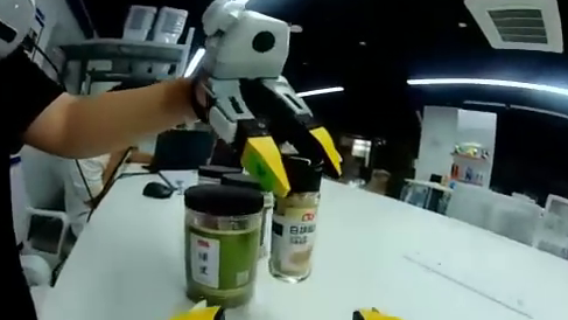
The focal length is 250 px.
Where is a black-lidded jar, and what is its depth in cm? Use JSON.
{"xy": [222, 244], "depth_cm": 22.1}
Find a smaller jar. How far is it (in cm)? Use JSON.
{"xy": [295, 232], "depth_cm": 19.5}
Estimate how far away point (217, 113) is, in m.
0.190
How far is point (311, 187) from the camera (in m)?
0.191
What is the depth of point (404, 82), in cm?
387.5
